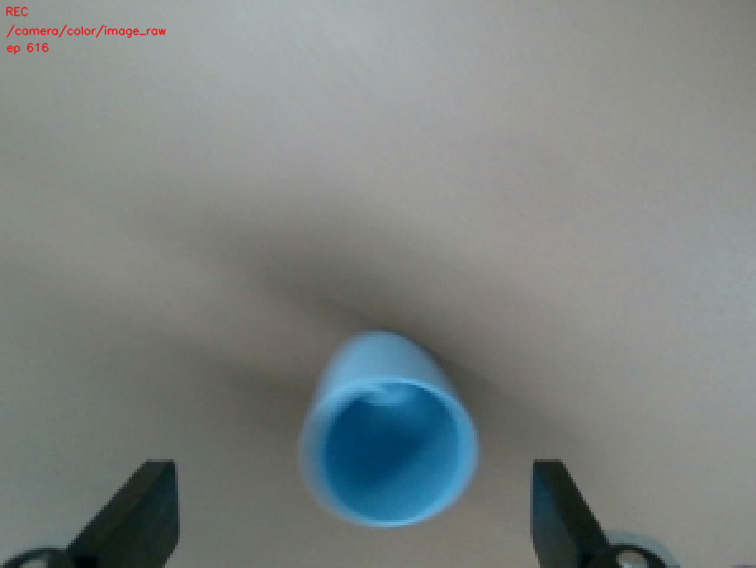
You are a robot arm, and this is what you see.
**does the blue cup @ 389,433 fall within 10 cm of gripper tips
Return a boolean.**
false

